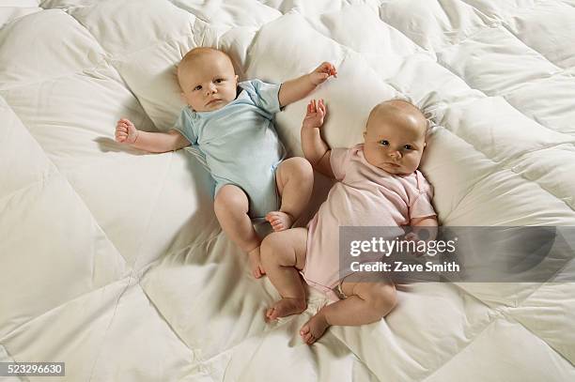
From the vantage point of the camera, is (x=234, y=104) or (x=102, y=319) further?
(x=234, y=104)

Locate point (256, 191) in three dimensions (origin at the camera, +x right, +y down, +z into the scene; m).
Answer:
(-0.07, 0.00, 1.25)

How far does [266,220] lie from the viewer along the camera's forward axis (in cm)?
126

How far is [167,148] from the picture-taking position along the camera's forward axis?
1327 mm

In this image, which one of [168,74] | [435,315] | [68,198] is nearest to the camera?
[435,315]

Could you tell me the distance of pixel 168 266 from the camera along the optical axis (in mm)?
1159

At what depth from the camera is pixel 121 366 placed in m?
1.00

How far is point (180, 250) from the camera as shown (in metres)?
1.20

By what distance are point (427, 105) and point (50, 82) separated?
33.3 inches

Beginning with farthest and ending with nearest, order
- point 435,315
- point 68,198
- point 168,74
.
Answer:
point 168,74, point 68,198, point 435,315

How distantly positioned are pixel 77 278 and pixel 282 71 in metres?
0.65

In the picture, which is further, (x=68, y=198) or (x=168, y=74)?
(x=168, y=74)

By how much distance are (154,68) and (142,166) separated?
0.87 ft

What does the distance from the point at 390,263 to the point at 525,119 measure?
419 millimetres

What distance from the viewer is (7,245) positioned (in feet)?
3.55

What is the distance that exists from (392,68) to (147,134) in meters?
0.58

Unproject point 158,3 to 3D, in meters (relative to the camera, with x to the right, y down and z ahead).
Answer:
(-0.33, -0.49, 1.47)

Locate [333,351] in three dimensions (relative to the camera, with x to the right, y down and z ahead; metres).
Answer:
(0.08, 0.29, 1.02)

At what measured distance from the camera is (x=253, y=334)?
1.07 m

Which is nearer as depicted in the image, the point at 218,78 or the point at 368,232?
the point at 368,232

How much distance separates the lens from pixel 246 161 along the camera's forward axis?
1.27m

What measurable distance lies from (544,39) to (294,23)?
0.63 m

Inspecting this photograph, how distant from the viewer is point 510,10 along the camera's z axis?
154 centimetres
